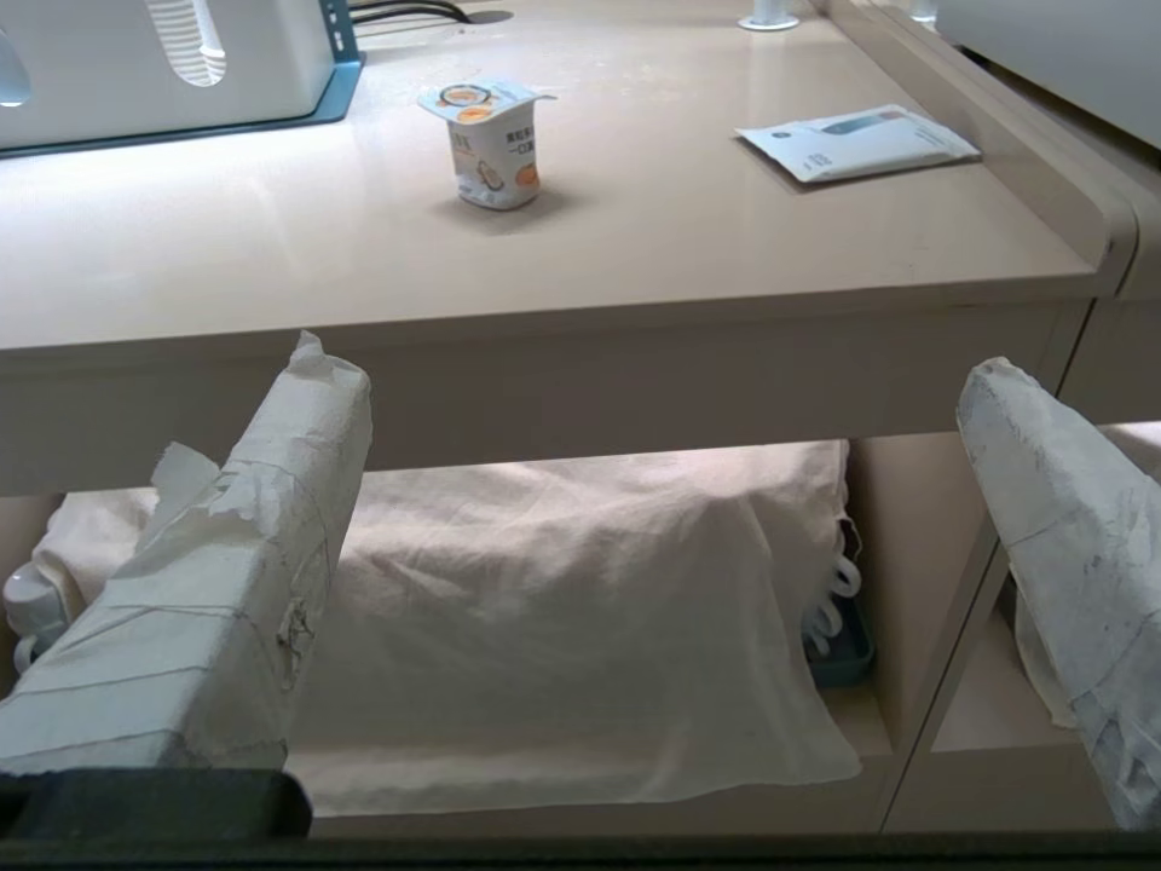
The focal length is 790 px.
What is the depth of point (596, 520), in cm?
68.3
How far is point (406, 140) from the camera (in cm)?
56.2
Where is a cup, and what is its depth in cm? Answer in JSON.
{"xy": [489, 143], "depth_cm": 43.7}
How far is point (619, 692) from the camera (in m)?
0.705
